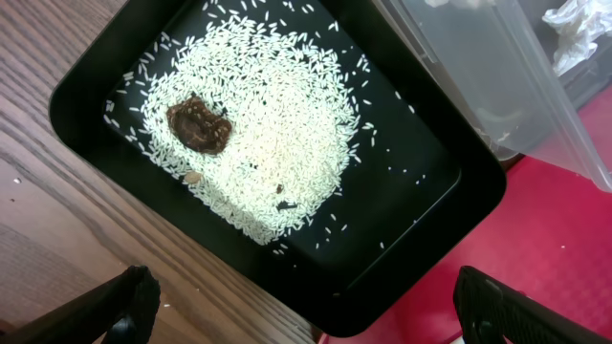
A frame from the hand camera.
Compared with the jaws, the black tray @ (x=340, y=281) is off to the right.
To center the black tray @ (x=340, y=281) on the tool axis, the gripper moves 0.031 metres to the right and 0.140 metres down.
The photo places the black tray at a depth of 0.282 metres.
